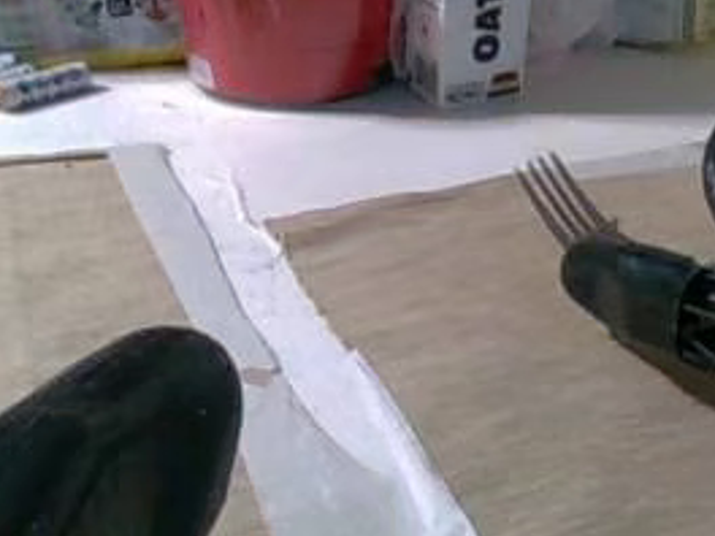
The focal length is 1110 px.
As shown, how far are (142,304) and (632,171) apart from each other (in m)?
0.202

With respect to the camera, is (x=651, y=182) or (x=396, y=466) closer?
(x=396, y=466)

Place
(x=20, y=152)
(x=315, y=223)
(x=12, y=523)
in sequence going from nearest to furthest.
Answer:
(x=12, y=523) → (x=315, y=223) → (x=20, y=152)

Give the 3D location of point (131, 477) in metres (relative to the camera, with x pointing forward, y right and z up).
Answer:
(0.080, -0.016, -0.015)

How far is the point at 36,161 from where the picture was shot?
1.529 feet

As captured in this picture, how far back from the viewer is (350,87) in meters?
0.519

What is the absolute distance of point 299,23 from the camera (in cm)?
49.3

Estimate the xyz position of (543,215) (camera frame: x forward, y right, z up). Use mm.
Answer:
(404, 70, 20)

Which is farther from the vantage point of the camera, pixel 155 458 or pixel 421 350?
pixel 421 350

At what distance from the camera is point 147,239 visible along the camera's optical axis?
40.2 cm

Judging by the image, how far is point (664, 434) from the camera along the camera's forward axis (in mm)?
283

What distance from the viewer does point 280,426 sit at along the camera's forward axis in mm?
299

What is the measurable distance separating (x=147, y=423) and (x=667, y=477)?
0.211m

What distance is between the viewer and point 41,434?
0.248ft

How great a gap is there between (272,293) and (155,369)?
0.276 m

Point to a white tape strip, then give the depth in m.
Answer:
(334, 464), 0.283 m

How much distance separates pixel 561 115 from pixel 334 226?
0.149 m

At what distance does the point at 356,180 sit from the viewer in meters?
0.444
